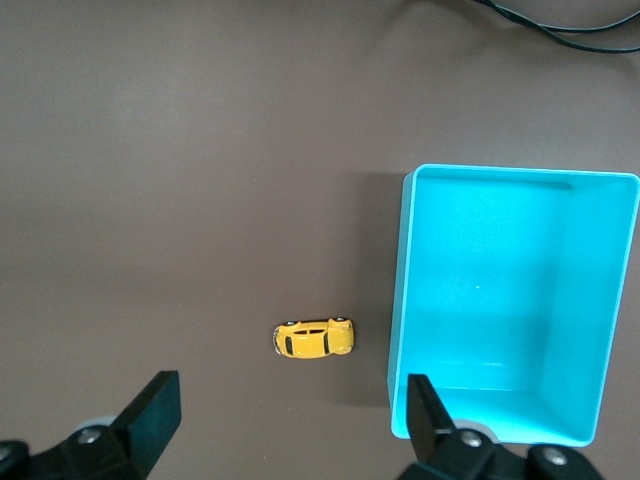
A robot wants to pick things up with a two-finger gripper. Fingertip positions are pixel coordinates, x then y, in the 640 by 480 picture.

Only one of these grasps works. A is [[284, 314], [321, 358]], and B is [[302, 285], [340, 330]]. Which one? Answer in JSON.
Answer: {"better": "A", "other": "finger_hits_object"}

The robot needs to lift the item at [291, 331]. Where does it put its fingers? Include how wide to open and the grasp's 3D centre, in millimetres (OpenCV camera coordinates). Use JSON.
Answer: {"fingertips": [[299, 313], [311, 359]], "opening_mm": 70, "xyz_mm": [-23, 131, 531]}

